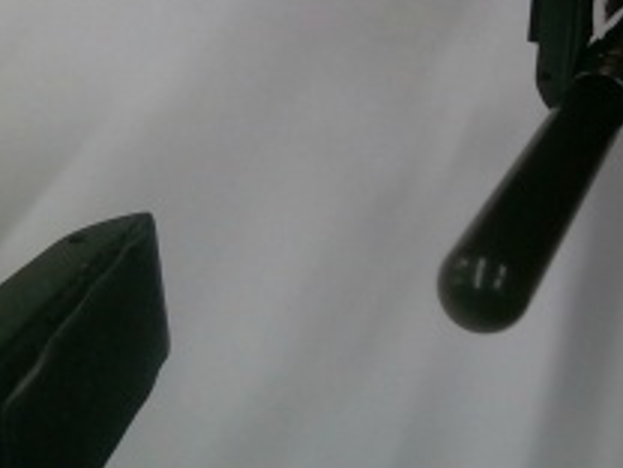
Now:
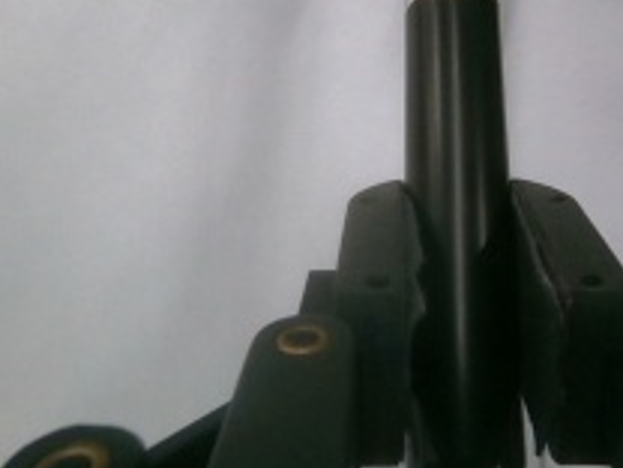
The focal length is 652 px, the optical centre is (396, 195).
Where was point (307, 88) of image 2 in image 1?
[399, 293]
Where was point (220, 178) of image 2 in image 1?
[329, 373]
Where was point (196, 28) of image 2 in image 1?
[312, 246]
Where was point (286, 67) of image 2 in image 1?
[382, 276]
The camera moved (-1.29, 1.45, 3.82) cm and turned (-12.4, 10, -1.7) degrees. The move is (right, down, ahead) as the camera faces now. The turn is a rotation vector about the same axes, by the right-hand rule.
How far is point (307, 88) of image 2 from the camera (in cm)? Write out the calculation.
In image 1: (399, 293)
Lens distortion: small
Without the rotation = (399, 293) rotated by (12.4, -10, 1.7) degrees = (283, 149)
Shift in y = 149 - 88 = 61 px
Pixels from centre = 149 - 195 = -46 px
Depth = (focal length * move down - pixels from centre * move ahead) / shift = (652 * 1.45 - (-46) * 3.82) / 61 = (945.4 - (-175.72)) / 61 = 1121.12 / 61 = 18.4 cm
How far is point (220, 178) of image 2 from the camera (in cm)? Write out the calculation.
In image 1: (329, 373)
Lens distortion: small
Without the rotation = (329, 373) rotated by (12.4, -10, 1.7) degrees = (211, 227)
Shift in y = 227 - 178 = 49 px
Pixels from centre = 227 - 195 = 32 px
Depth = (focal length * move down - pixels from centre * move ahead) / shift = (652 * 1.45 - 32 * 3.82) / 49 = (945.4 - 122.24) / 49 = 823.16 / 49 = 16.8 cm
